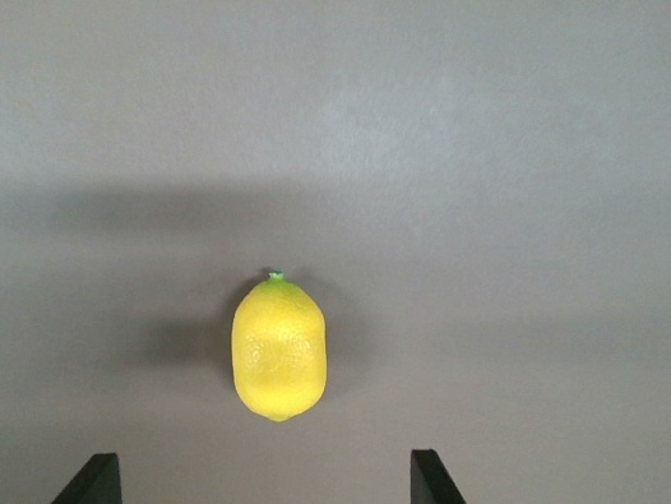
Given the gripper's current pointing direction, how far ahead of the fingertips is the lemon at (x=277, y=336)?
roughly 4.7 in

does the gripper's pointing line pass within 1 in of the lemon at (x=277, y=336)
yes

